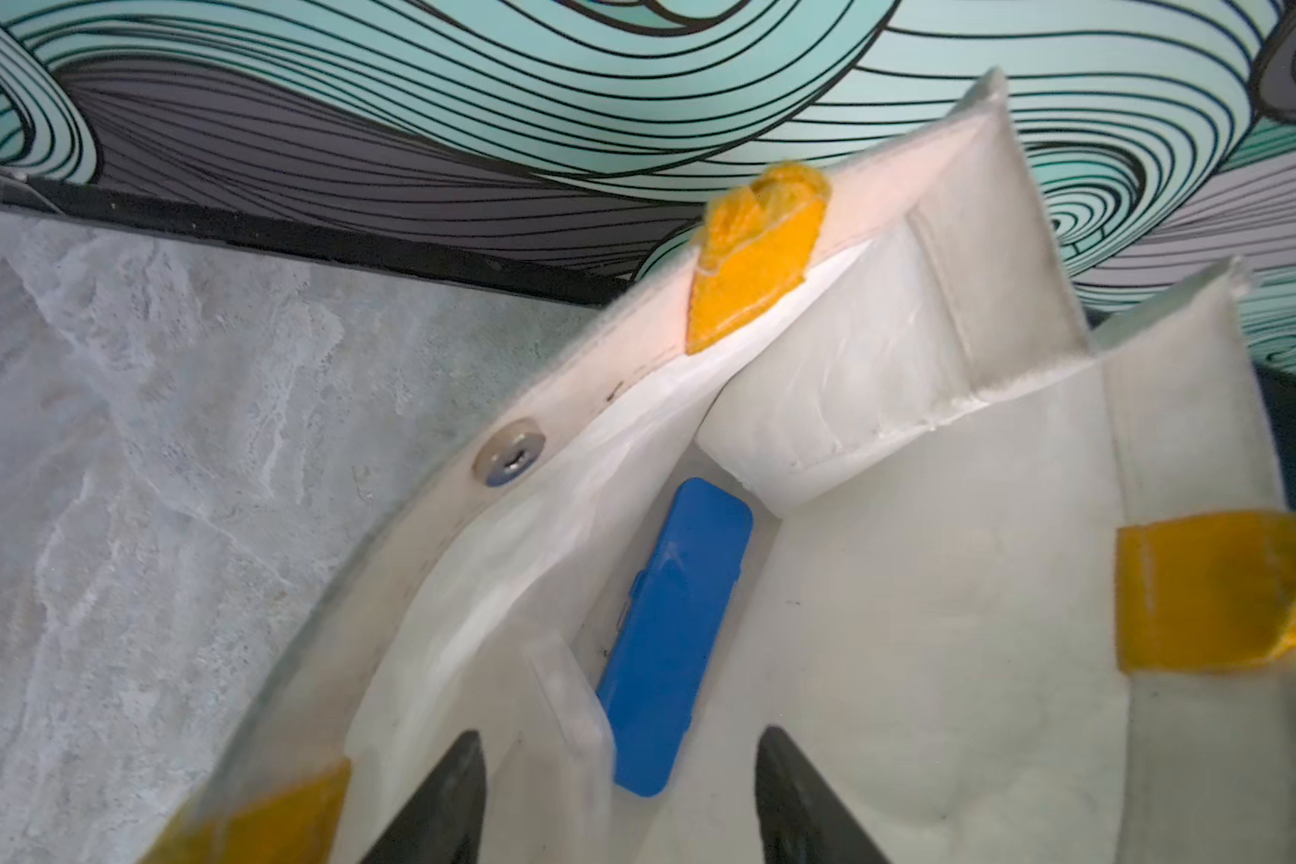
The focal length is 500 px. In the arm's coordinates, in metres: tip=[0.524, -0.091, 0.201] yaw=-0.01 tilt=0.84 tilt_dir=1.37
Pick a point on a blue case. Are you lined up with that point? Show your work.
Blue case: at (683, 588)
Where the gripper would land if lowered vertically: (547, 688)
Gap right in the image: about 0.073 m
Gap up in the image: about 0.049 m
Image right, in the arm's axes = (cos(yaw), sin(yaw)) = (cos(-0.01), sin(-0.01)) = (1.000, -0.010)
Image up, in the arm's axes = (-sin(yaw), cos(yaw)) = (0.010, 1.000)
Move = gap right * image right + gap up * image up = 0.073 * (1.000, -0.010) + 0.049 * (0.010, 1.000) = (0.073, 0.048) m
New position = tip + move = (0.524, -0.091) + (0.073, 0.048) = (0.597, -0.043) m
Length of the move = sqrt(0.073^2 + 0.048^2) = 0.087 m
Lined up (within 0.02 m)? 0.087 >= 0.02, so no
